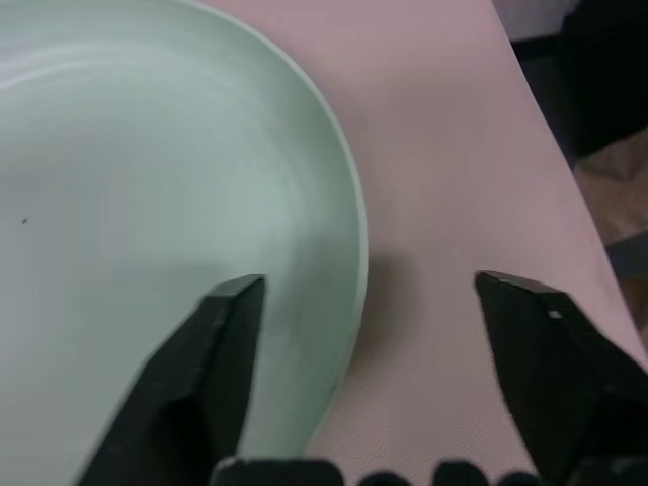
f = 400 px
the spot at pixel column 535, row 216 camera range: 14.7 cm.
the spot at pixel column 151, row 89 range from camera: 14.8 cm.
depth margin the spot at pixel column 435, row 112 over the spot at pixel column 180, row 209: 2.2 cm.
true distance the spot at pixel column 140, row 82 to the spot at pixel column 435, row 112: 11.4 cm.
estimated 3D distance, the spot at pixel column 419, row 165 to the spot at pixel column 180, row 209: 8.8 cm.
